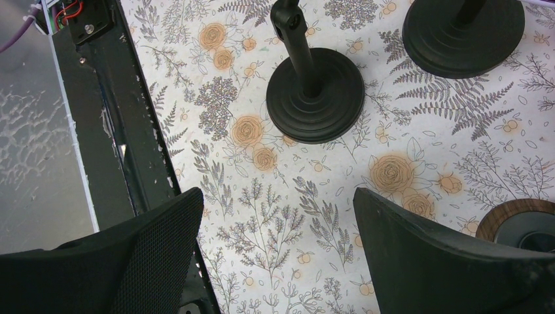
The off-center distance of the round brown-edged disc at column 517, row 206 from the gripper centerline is 22.2 cm right.
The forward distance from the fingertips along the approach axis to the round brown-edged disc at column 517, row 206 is 5.3 cm.
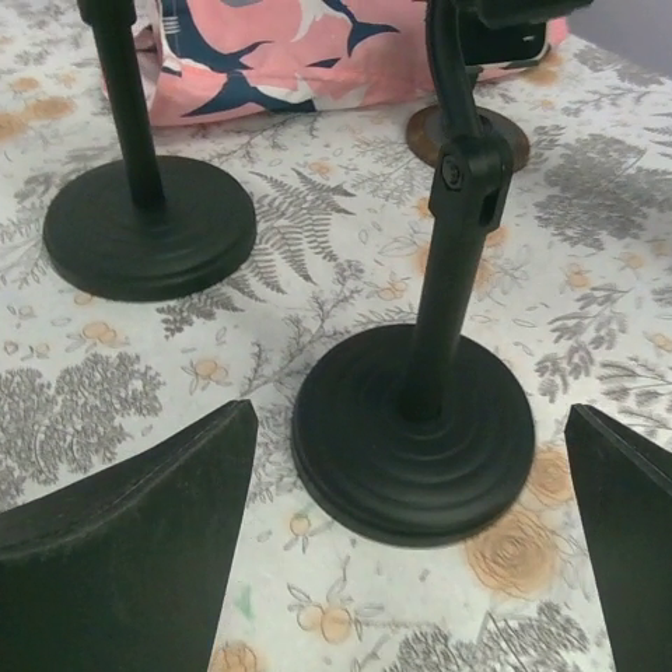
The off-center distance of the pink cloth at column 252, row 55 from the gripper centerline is 11.7 cm left.
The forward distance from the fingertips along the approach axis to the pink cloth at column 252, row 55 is 33.9 cm.
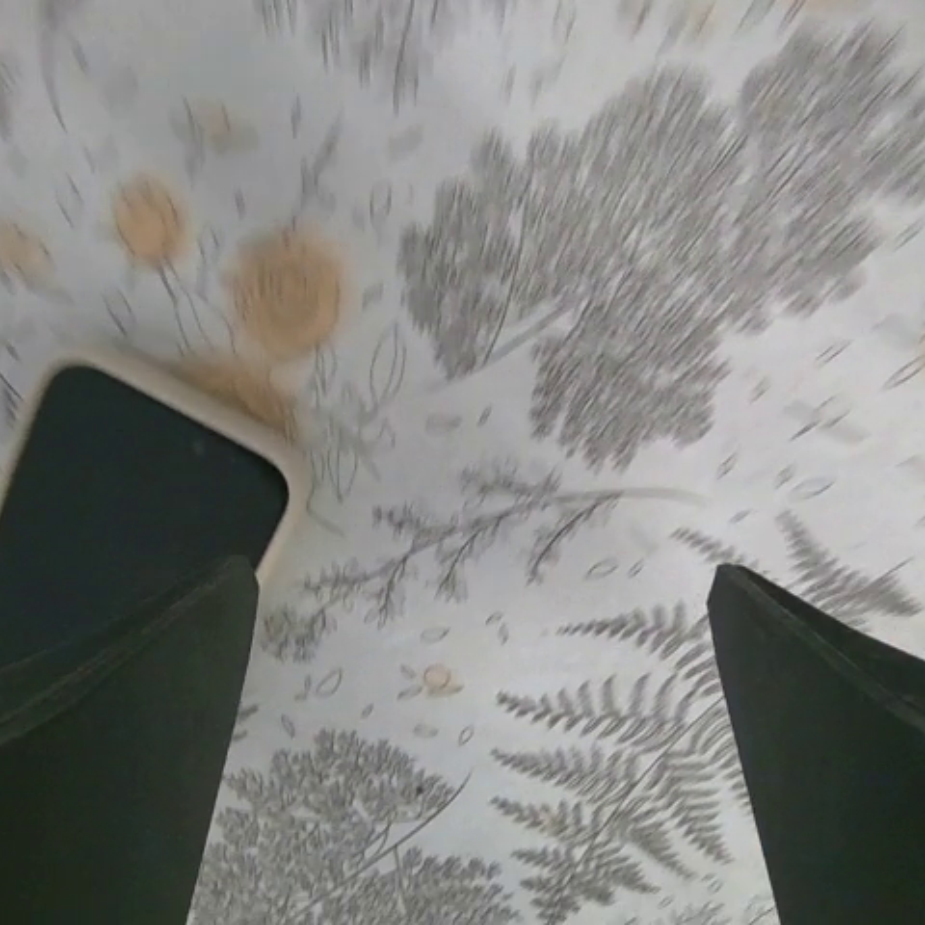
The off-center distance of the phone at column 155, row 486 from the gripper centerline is 8.8 cm left.
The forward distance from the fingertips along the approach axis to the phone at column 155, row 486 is 5.5 cm.
